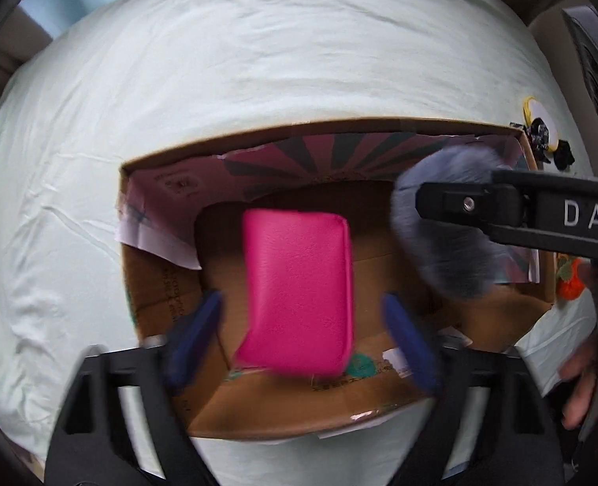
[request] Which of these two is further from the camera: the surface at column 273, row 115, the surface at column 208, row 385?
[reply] Comparing the surface at column 208, row 385 and the surface at column 273, row 115, the more distant object is the surface at column 273, row 115.
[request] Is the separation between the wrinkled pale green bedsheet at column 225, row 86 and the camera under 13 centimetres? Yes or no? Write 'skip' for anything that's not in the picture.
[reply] no
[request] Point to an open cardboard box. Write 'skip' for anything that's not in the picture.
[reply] column 343, row 127
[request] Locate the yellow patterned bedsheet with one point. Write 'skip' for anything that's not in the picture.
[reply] skip
